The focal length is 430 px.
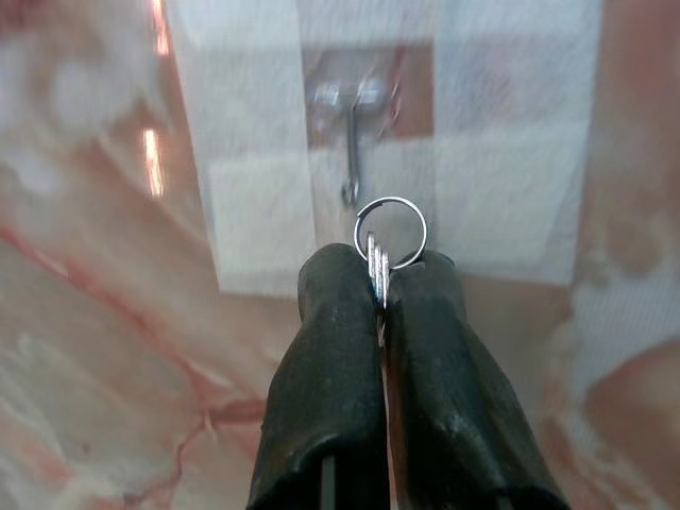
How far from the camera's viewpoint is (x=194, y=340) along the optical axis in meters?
0.142

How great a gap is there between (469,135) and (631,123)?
3.3 centimetres

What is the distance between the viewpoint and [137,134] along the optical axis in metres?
0.114

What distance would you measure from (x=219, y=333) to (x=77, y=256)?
2.05 inches

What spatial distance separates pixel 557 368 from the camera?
0.377ft

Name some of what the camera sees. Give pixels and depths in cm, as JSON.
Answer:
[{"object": "small metal hook", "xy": [351, 149], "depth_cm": 10.2}]

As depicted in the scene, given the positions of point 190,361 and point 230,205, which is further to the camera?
point 190,361

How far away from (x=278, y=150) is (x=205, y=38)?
30 mm

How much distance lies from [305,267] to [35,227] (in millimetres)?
93

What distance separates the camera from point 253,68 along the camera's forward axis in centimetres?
10.0

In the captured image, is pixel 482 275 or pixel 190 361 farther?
pixel 190 361

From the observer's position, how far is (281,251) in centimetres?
11.7

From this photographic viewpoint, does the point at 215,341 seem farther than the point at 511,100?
Yes

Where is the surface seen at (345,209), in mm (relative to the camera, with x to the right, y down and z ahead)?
(1, -11, 107)

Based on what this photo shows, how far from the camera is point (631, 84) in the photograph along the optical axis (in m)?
0.086

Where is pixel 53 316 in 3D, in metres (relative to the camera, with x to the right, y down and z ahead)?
(-0.102, 0.021, 0.153)

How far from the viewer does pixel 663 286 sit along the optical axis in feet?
0.328

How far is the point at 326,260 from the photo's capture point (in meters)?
0.106
